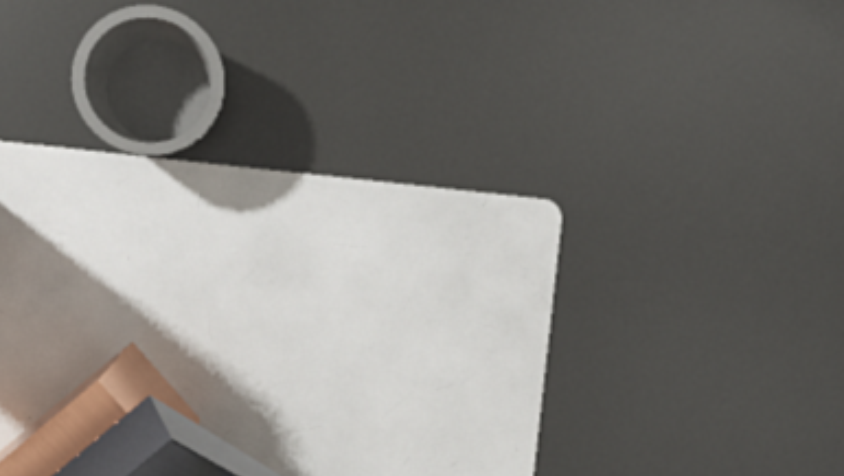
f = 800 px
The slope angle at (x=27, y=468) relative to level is 0 degrees.
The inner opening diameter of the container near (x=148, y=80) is 5 cm.
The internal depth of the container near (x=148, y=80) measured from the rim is 3 cm.
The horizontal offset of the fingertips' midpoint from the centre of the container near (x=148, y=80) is 12 cm.
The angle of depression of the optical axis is 78 degrees.
